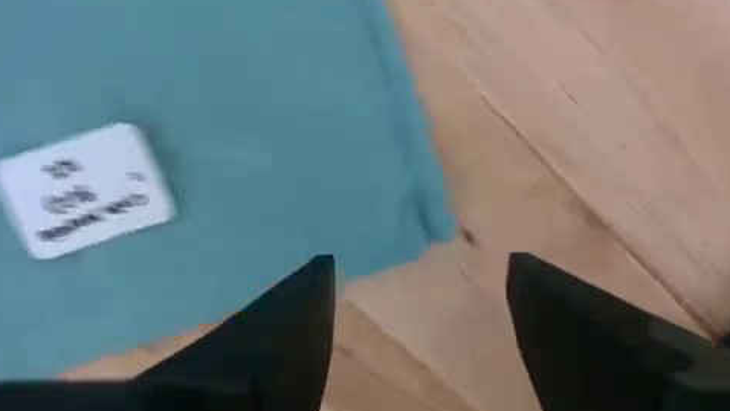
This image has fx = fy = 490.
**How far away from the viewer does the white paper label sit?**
Somewhere near 6.4 in.

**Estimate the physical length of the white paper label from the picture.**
Around 2.1 in long.

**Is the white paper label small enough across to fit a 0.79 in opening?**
No.

